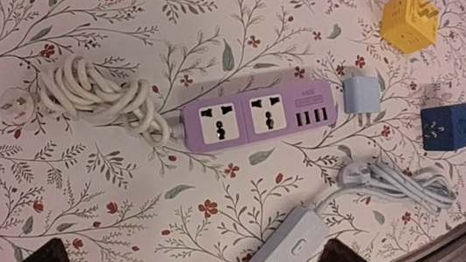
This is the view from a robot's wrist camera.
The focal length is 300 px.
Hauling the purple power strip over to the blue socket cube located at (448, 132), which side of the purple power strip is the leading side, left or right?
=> right
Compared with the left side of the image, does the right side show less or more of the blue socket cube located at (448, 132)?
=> more
